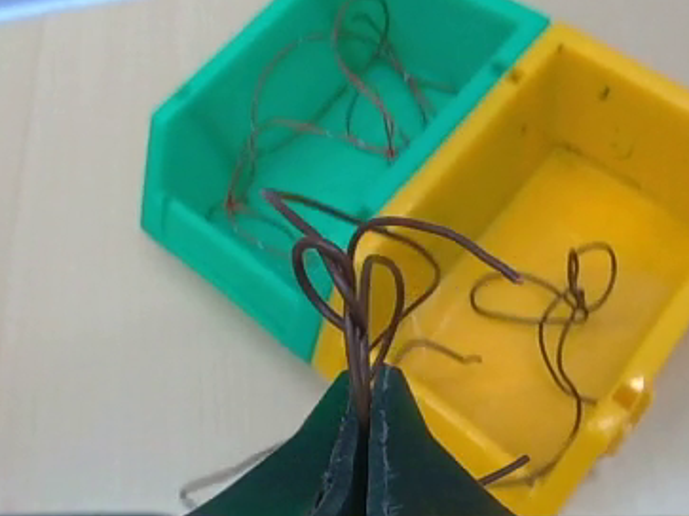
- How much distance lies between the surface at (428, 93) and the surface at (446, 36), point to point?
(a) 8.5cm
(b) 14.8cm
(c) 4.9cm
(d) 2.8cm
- c
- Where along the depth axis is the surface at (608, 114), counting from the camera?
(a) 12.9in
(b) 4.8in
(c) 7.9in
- a
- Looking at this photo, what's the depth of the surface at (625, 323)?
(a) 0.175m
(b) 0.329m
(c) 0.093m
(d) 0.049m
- b
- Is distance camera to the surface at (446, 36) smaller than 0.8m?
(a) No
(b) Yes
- b
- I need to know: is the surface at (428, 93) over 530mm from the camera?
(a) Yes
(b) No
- b
